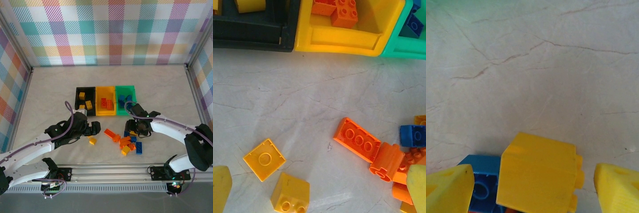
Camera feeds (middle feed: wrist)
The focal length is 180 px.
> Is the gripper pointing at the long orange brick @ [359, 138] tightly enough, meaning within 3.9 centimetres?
no
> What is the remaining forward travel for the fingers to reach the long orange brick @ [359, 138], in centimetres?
12.2 centimetres
